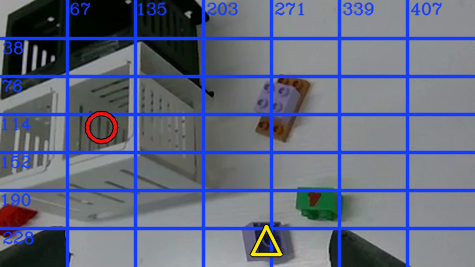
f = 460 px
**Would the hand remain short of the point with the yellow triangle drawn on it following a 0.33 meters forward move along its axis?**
no

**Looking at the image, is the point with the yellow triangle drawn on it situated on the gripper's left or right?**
Should be right.

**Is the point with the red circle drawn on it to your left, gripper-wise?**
yes

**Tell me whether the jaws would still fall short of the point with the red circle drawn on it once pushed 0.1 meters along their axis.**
yes

